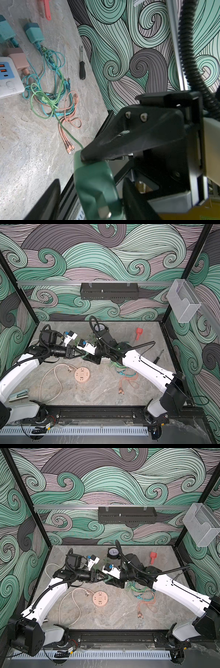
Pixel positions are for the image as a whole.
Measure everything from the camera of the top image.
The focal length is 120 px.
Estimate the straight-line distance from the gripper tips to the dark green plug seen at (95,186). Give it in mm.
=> It measures 15 millimetres.
